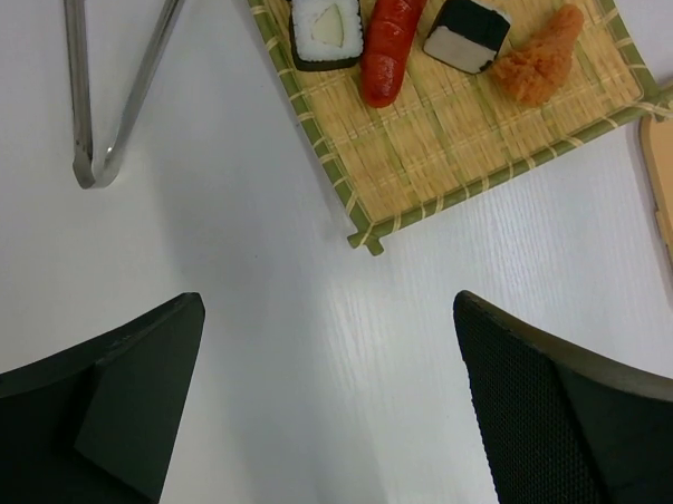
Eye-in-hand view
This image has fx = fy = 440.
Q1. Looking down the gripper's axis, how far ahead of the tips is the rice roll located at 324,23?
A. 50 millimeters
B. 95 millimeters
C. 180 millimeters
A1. C

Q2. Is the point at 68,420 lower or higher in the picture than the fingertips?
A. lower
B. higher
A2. A

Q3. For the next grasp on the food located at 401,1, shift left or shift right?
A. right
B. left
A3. A

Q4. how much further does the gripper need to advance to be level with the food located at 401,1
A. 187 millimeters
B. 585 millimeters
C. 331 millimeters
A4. A

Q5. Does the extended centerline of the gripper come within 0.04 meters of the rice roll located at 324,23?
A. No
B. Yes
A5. B

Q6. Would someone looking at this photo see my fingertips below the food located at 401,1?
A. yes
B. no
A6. A

